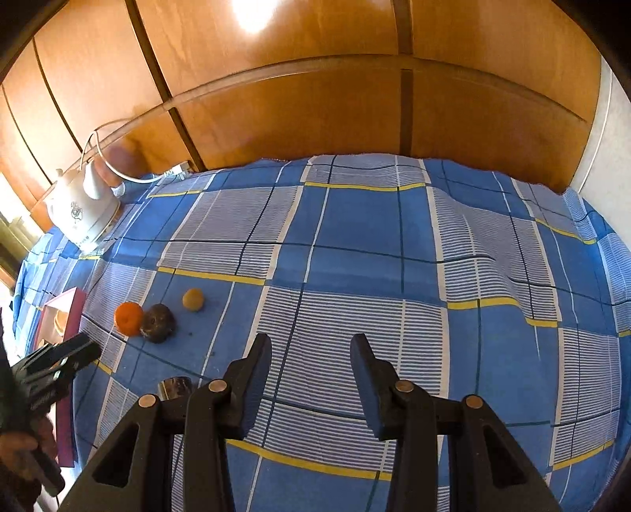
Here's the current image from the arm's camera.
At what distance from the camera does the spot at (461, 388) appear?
Roughly 15.6 centimetres.

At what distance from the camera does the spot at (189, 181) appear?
Roughly 39.4 centimetres.

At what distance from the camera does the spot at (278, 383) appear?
Roughly 18.7 centimetres.

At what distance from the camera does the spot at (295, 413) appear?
Roughly 17.1 centimetres.

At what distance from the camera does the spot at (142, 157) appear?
Roughly 40.3 centimetres.

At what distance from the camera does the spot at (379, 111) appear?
Roughly 28.7 centimetres.

